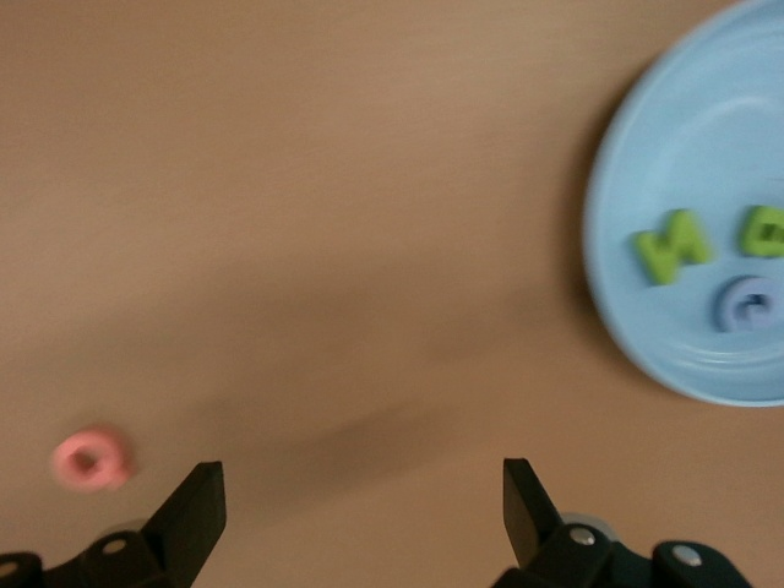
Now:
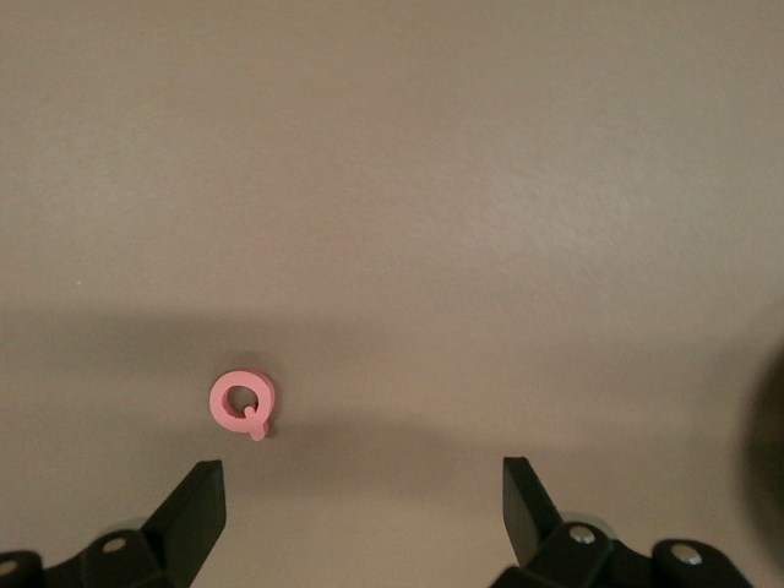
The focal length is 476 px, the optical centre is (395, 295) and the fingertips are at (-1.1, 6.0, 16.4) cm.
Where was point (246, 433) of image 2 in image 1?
[101, 488]
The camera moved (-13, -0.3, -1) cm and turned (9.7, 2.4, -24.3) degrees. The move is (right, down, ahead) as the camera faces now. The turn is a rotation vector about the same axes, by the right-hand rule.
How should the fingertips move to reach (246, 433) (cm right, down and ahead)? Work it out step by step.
Match in image 1: (101, 488)
Lens distortion: small
Corrected for the turn = (101, 488) rotated by (-9.7, -2.4, 24.3) degrees = (-24, 433)
Parallax in x = -24 - 246 = -270 px
Pixels from centre = -24 - 395 = -419 px
Depth = (focal length · move right - pixels from centre · move ahead) / parallax = (476 · (-13) - (-419) · (-1)) / (-270) = (-6188 - 419) / (-270) = -6607 / (-270) = 24.5 cm
Right of the camera = (x - centre x) · depth / focal length = (246 - 395) · 24.5 / 476 = -7.7 cm
Down from the camera = (y - centre y) · depth / focal length = (433 - 295) · 24.5 / 476 = 7.1 cm
Offset = (right, down, depth) - fingertips = (-7.7, 7.1, 24.5) - (-1.1, 6.0, 16.4) = (-6.6, 1.1, 8.1) cm
Between the fingers? no
